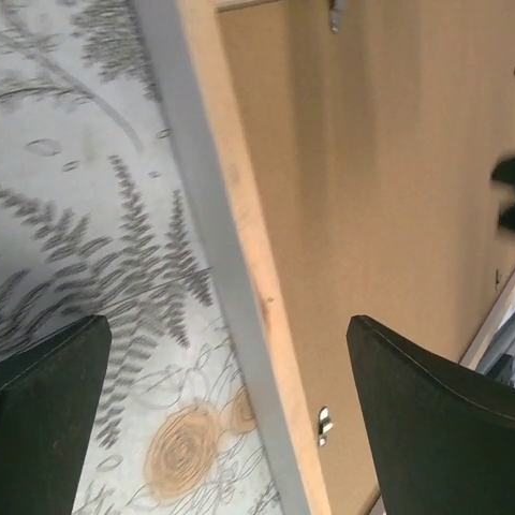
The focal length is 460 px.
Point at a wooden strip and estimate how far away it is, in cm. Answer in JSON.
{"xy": [179, 24], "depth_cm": 14.6}
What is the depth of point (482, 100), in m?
0.386
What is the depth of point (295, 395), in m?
0.209
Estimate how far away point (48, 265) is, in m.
0.137
